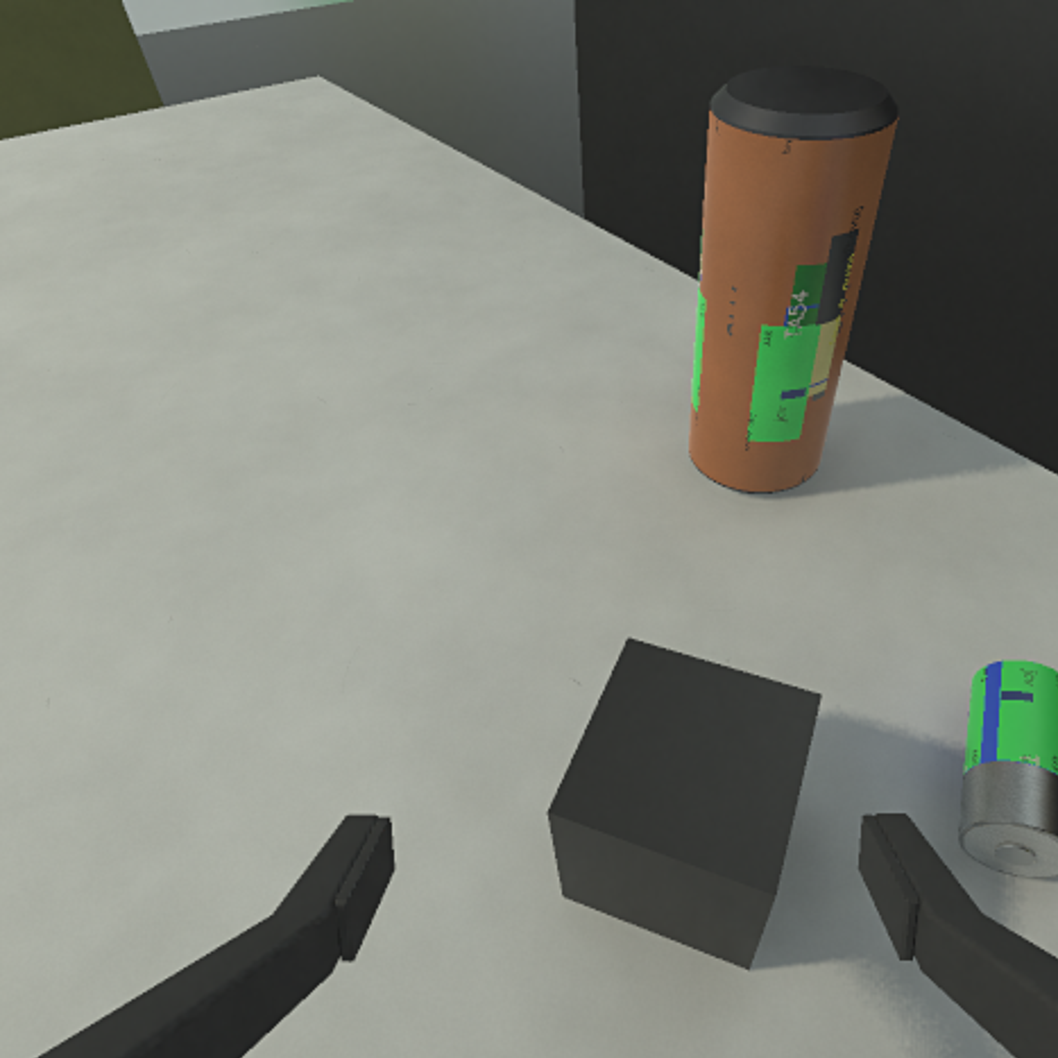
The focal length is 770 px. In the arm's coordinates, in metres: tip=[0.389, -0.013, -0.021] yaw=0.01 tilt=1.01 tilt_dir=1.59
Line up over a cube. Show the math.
Cube: at (685, 798)
Spot straight below the gripper: (629, 980)
Offset right in the image ≈ 0.012 m
Offset up in the image ≈ 0.022 m
Image right, in the arm's axes = (cos(yaw), sin(yaw)) = (cos(0.01), sin(0.01)) = (1.000, 0.010)
Image up, in the arm's axes = (-sin(yaw), cos(yaw)) = (-0.010, 1.000)
Move = offset right × image right + offset up × image up = 0.012 × (1.000, 0.010) + 0.022 × (-0.010, 1.000) = (0.012, 0.022) m
New position = tip + move = (0.389, -0.013) + (0.012, 0.022) = (0.401, 0.009) m
Length of the move = √(0.012² + 0.022²) = 0.025 m
Lined up before the move (within 0.02 m)? 0.025 ≥ 0.02, so no
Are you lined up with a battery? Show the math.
Battery: at (1020, 771)
Spot straight below the gripper: (629, 980)
Offset right in the image ≈ 0.096 m
Offset up in the image ≈ 0.040 m
Image right, in the arm's axes = (cos(yaw), sin(yaw)) = (cos(0.01), sin(0.01)) = (1.000, 0.010)
Image up, in the arm's axes = (-sin(yaw), cos(yaw)) = (-0.010, 1.000)
Move = offset right × image right + offset up × image up = 0.096 × (1.000, 0.010) + 0.040 × (-0.010, 1.000) = (0.096, 0.041) m
New position = tip + move = (0.389, -0.013) + (0.096, 0.041) = (0.485, 0.028) m
Length of the move = √(0.096² + 0.041²) = 0.104 m
Lined up (within 0.02 m)? 0.104 ≥ 0.02, so no
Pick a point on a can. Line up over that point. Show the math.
Can: at (782, 266)
Spot straight below the gripper: (629, 980)
Offset right in the image ≈ 0.047 m
Offset up in the image ≈ 0.166 m
Image right, in the arm's axes = (cos(yaw), sin(yaw)) = (cos(0.01), sin(0.01)) = (1.000, 0.010)
Image up, in the arm's axes = (-sin(yaw), cos(yaw)) = (-0.010, 1.000)
Move = offset right × image right + offset up × image up = 0.047 × (1.000, 0.010) + 0.166 × (-0.010, 1.000) = (0.045, 0.166) m
New position = tip + move = (0.389, -0.013) + (0.045, 0.166) = (0.434, 0.153) m
Length of the move = √(0.045² + 0.166²) = 0.172 m
Lined up before the move (within 0.02 m)? 0.172 ≥ 0.02, so no
